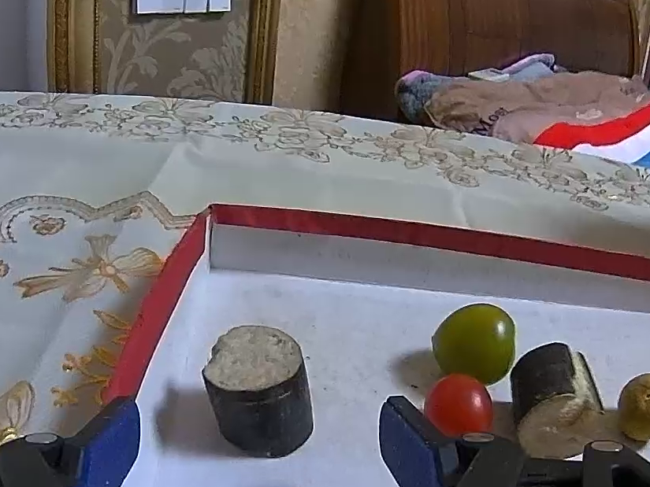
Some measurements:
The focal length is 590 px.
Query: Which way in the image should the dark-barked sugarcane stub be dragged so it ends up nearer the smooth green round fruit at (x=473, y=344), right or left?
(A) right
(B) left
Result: (A)
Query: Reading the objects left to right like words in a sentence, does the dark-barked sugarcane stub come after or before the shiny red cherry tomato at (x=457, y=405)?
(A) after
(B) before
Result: (B)
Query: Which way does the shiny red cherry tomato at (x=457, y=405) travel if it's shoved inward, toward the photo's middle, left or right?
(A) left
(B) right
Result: (A)
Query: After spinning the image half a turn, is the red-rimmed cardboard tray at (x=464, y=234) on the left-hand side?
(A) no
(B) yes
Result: (B)
